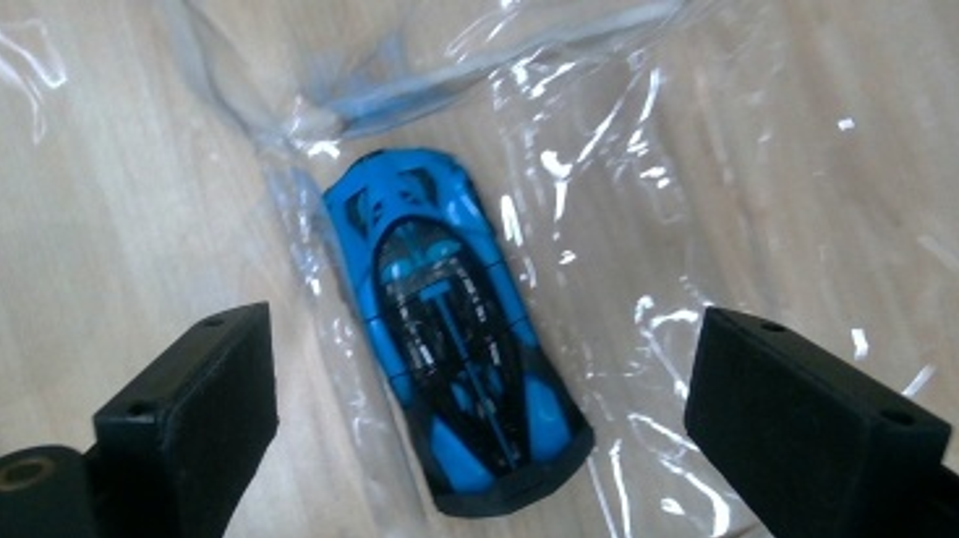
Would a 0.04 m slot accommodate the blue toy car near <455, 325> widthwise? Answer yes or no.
No
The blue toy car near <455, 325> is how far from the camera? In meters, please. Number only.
0.224
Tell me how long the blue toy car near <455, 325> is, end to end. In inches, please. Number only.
6.0
